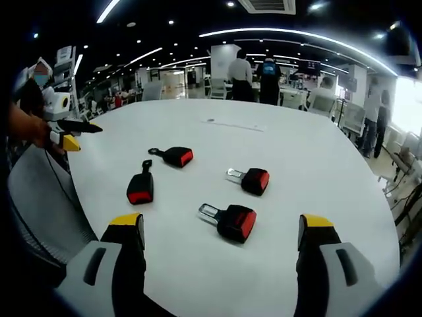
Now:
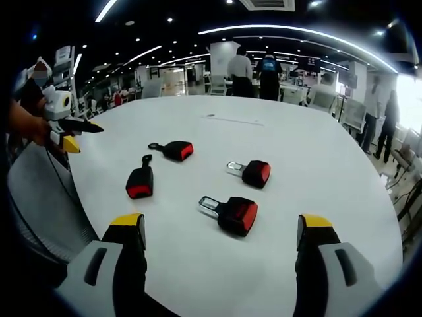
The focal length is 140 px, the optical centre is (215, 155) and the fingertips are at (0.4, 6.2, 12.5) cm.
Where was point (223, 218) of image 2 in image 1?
[223, 225]
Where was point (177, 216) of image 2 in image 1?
[177, 223]
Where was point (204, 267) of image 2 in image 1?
[203, 271]
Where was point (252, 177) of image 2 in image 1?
[251, 184]
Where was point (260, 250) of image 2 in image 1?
[258, 256]
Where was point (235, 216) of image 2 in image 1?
[234, 224]
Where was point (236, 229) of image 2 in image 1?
[235, 236]
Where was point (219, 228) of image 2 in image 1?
[219, 235]
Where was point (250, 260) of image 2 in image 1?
[248, 266]
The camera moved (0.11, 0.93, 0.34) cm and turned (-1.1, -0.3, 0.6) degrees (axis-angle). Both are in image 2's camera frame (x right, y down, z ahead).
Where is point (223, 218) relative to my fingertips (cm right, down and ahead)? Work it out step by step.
Match in image 1: (223, 225)
Lens distortion: small
Corrected for the turn = (223, 225) rotated by (1.1, 0.3, -0.6) degrees = (224, 222)
Parallax in y = 222 - 218 = 4 px, too small to triangulate
Depth: about 17.8 cm
Right of the camera: about 1.2 cm
Down from the camera: about 8.7 cm
Offset = (right, down, depth) - fingertips = (1.2, 8.7, 17.8) - (0.4, 6.2, 12.5) = (0.8, 2.5, 5.3) cm
Is that point where the fingertips would close? no
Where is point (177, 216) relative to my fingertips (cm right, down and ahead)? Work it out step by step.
Match in image 1: (177, 223)
Lens distortion: too large to triangulate
Depth: about 20.5 cm
Right of the camera: about -6.2 cm
Down from the camera: about 10.0 cm
Offset = (right, down, depth) - fingertips = (-6.2, 10.0, 20.5) - (0.4, 6.2, 12.5) = (-6.6, 3.8, 8.0) cm
Is that point where the fingertips would close? no
